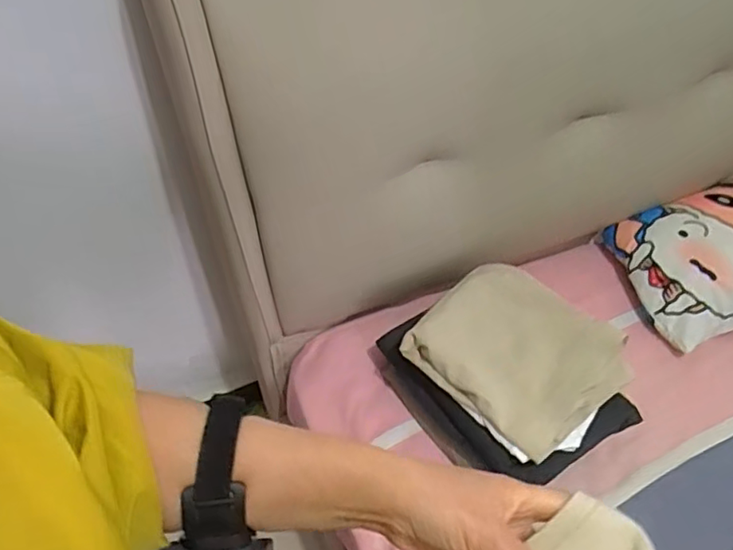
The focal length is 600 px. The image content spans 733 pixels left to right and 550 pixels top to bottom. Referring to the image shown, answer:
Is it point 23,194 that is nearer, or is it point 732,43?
point 732,43

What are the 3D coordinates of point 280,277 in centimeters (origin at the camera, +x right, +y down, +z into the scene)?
(-15.0, 0.5, 104.6)

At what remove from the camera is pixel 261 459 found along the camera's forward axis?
34.7 cm

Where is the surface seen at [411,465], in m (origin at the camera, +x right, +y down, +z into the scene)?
(0.028, 0.116, 0.365)

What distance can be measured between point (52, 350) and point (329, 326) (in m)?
0.79

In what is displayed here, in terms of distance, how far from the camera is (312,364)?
1060 mm

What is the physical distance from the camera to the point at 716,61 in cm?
106.5

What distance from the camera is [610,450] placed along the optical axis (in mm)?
951

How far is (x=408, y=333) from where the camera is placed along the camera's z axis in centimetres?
90.7

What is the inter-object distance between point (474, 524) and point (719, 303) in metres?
0.92

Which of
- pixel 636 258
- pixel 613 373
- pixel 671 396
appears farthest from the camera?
pixel 636 258

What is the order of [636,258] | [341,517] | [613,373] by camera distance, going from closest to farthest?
1. [341,517]
2. [613,373]
3. [636,258]

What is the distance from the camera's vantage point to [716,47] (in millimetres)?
1062

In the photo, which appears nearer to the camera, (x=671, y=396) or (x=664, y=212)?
(x=671, y=396)

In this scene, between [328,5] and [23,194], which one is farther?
[23,194]

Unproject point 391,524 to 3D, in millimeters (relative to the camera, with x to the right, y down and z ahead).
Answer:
(15, 149, 356)

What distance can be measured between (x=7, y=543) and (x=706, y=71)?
3.963 ft

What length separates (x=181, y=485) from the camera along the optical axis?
1.112ft

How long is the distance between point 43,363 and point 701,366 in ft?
3.52

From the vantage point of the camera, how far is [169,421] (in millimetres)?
350

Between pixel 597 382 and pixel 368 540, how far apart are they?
1.327 feet

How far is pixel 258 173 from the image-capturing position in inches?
39.26

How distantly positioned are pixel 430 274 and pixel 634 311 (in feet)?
1.32
